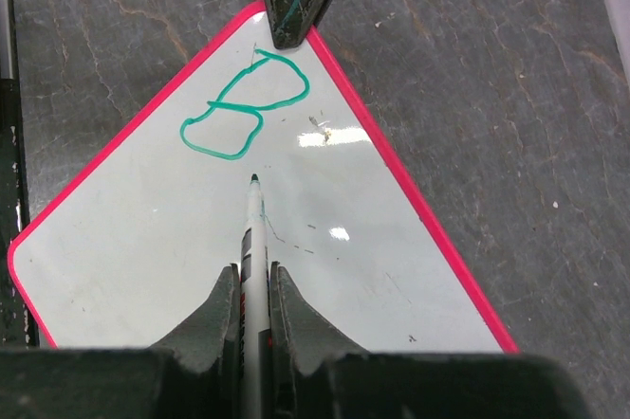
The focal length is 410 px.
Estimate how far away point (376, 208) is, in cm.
19.7
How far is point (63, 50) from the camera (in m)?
0.40
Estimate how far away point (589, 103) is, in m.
0.50
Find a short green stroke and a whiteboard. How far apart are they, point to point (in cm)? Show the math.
Short green stroke: at (249, 109), depth: about 21.7 cm
Whiteboard: at (118, 258), depth: about 27.9 cm
Gap in the image plane: about 12.3 cm
Depth gap = 27.9 - 21.7 = 6.2 cm
Straight-line distance = sqrt(gap in the image plane^2 + depth gap^2) = sqrt(12.3^2 + 6.2^2) = 13.8 cm
